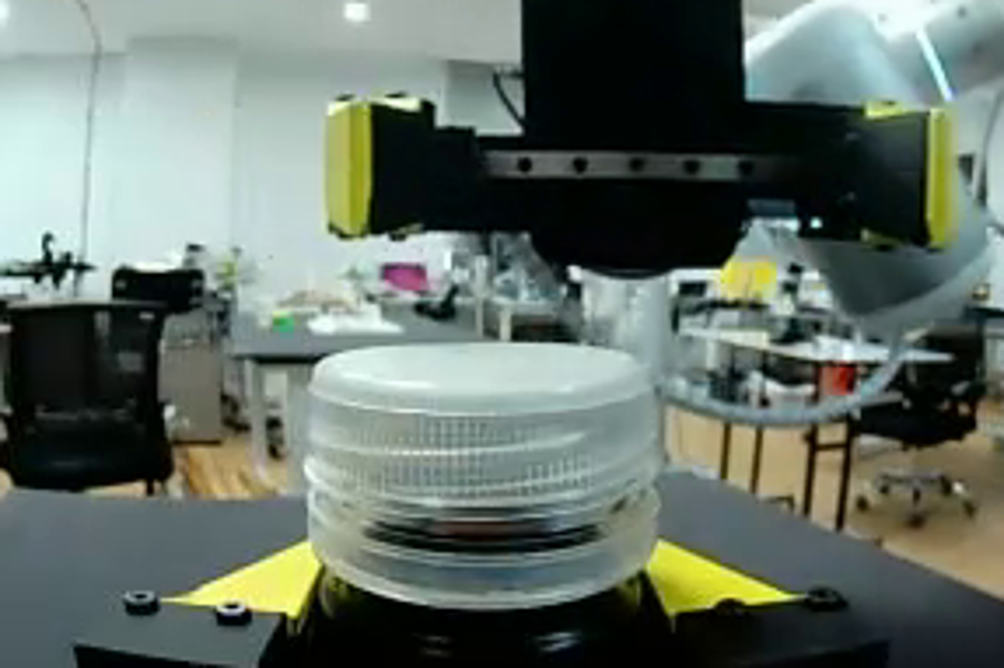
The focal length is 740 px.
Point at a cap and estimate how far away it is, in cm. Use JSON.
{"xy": [484, 473], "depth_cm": 7.6}
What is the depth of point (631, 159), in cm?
20.5
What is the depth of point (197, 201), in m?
3.89
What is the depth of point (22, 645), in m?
0.32
